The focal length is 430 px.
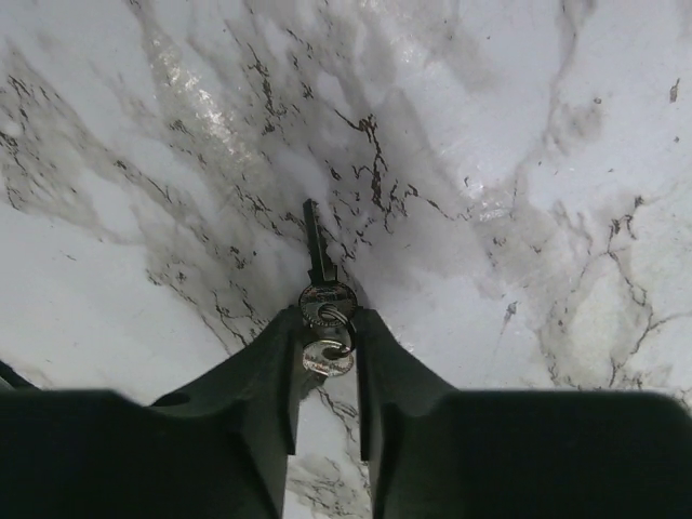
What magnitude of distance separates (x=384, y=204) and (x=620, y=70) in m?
0.077

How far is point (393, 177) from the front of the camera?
0.430 feet

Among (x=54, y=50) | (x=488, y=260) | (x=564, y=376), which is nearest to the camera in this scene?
(x=54, y=50)

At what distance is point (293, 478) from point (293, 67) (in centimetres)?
16.8

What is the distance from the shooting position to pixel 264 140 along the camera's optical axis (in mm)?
125

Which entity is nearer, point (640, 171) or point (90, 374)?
point (640, 171)

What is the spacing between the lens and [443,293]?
0.491 feet

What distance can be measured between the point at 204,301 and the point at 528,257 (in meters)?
0.113

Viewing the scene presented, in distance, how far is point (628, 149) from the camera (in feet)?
0.424

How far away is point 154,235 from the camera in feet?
0.449

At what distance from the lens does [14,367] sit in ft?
0.519

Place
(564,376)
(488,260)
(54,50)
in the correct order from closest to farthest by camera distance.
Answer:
(54,50), (488,260), (564,376)

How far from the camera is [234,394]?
0.075 m

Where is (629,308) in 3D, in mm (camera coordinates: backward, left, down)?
(-155, -104, 16)

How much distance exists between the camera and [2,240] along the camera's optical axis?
0.446ft

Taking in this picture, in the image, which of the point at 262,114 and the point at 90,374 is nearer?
the point at 262,114

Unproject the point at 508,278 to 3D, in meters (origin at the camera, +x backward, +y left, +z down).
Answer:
(-0.148, -0.056, 0.005)

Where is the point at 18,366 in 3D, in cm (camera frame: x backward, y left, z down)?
(-15.8, 12.5, 3.8)

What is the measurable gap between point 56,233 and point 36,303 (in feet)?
0.099

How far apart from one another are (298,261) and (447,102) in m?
0.067

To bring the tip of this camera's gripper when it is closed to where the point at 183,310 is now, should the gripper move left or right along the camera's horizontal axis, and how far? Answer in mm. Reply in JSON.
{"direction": "left", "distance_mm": 52}

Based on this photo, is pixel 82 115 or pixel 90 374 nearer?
pixel 82 115

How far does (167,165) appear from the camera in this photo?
12.7cm

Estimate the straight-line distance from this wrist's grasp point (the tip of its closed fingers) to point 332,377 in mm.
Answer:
30

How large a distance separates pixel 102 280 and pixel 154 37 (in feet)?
0.262

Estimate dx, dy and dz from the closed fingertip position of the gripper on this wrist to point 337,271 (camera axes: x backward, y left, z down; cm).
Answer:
(0.5, -0.3, -1.6)

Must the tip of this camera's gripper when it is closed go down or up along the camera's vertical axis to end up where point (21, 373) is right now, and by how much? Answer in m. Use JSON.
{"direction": "down", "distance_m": 0.023}
